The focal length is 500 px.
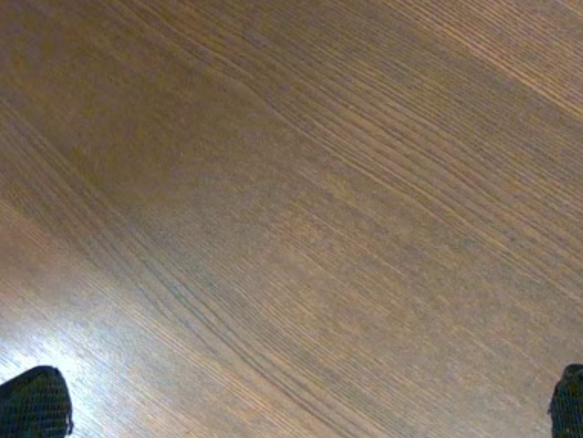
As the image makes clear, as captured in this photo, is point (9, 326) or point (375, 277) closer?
point (375, 277)

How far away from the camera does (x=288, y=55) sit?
14.19 inches

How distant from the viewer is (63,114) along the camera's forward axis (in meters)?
0.40

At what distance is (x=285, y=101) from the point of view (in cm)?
36.1

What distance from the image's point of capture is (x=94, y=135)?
0.40 metres

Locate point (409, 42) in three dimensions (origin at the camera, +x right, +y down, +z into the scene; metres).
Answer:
(0.082, -0.123, 0.340)

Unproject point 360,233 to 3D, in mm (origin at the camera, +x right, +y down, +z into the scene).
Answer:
(49, 10, 347)

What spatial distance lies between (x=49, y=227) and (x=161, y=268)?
0.10m

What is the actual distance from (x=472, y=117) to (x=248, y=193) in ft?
0.54

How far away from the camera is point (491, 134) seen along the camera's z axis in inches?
12.83

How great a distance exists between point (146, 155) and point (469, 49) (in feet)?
0.81

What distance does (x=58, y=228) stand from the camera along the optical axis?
0.40 meters

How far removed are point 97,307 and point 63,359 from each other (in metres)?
0.05

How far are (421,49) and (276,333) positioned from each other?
224 millimetres

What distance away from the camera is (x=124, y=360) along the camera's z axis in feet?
1.28

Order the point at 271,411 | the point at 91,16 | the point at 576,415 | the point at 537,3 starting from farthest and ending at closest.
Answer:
the point at 91,16, the point at 271,411, the point at 537,3, the point at 576,415

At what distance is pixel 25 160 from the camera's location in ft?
1.35

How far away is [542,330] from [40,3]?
0.45 m

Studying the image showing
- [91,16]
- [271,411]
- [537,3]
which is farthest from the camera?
[91,16]

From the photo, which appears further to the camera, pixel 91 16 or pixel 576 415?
pixel 91 16

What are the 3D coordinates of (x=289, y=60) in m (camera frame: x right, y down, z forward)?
(-0.001, -0.115, 0.360)

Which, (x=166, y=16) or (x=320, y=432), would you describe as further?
(x=166, y=16)

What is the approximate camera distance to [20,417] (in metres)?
0.08
